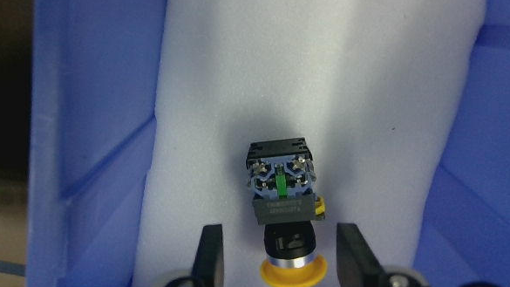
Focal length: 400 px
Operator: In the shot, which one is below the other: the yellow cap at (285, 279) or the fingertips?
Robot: the yellow cap at (285, 279)
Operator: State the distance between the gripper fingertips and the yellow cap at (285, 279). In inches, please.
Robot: 3.1
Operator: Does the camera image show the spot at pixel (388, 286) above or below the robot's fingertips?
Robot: below
